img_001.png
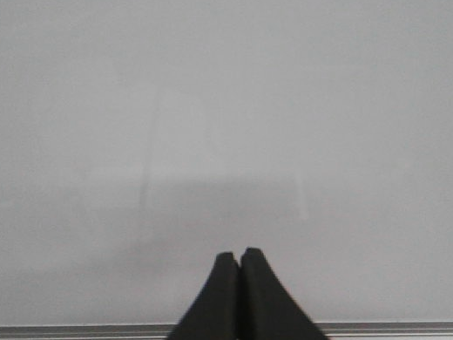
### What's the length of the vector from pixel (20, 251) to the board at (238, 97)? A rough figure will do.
141 mm

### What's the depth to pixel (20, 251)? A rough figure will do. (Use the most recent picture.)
233 mm

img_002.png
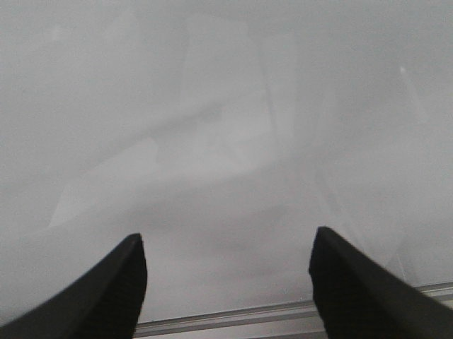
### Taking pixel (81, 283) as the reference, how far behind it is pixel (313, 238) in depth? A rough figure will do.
155 mm

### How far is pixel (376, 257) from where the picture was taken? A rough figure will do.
236 mm

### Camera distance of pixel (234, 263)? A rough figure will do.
255 mm

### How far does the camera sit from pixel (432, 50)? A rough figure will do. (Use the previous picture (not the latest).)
216 mm

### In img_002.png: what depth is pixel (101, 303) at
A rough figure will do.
78 mm

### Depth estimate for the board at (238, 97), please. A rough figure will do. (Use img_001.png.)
221 mm

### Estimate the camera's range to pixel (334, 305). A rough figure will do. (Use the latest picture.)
97 mm

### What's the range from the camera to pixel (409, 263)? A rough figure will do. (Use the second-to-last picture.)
231 mm

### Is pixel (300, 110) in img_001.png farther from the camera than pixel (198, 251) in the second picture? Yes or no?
no

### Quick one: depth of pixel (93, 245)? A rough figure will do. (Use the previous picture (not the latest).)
233 mm

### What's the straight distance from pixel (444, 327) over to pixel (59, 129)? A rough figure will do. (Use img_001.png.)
231 mm

